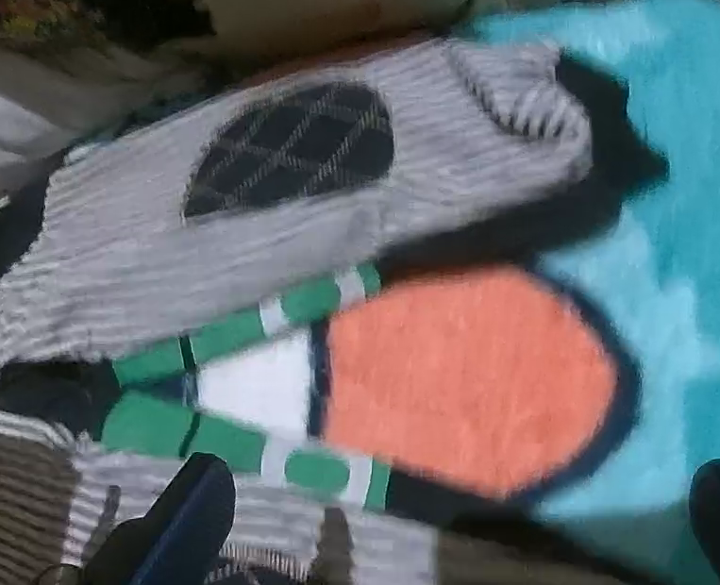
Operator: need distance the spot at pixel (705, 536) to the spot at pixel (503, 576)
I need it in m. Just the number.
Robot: 0.060
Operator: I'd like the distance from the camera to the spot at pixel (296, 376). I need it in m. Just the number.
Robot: 0.211
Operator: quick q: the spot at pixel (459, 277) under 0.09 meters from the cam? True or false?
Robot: False.
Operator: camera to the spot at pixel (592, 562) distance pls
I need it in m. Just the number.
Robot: 0.126
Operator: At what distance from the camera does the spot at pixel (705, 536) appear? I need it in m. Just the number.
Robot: 0.089
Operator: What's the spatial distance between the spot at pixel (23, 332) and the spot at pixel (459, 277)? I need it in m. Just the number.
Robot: 0.197
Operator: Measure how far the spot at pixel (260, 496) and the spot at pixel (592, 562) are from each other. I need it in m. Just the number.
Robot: 0.106
